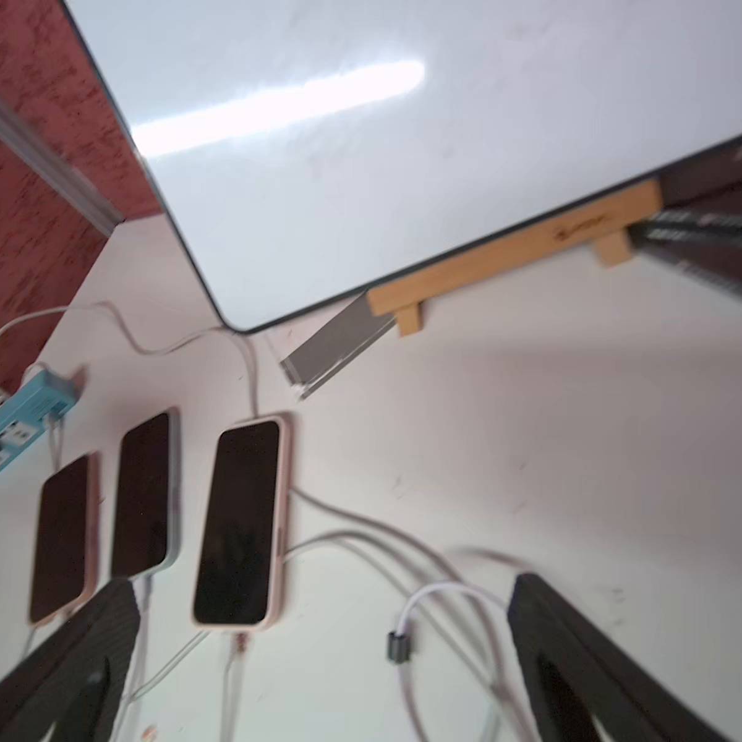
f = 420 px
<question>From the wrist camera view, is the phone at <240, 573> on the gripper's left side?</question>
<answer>yep</answer>
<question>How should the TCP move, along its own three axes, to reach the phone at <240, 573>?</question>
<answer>6.1 centimetres to the left, 18.8 centimetres down, 15.5 centimetres forward</answer>
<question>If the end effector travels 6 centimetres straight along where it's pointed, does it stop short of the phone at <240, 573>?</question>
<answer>yep</answer>
